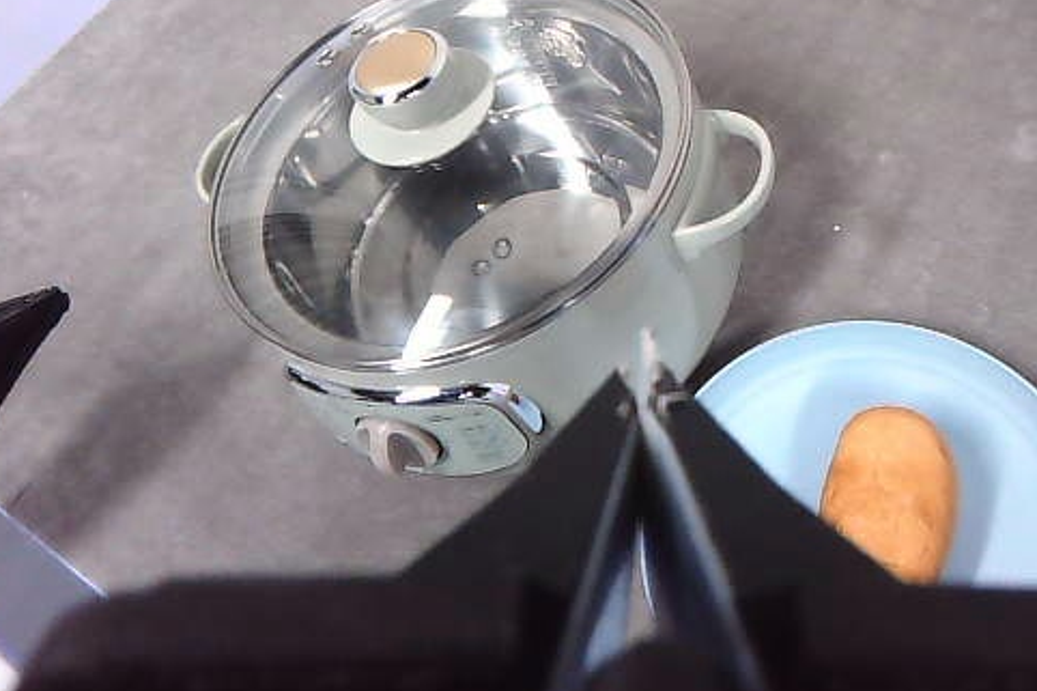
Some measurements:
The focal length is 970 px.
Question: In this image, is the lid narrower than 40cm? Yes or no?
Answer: Yes.

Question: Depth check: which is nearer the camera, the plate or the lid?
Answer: plate

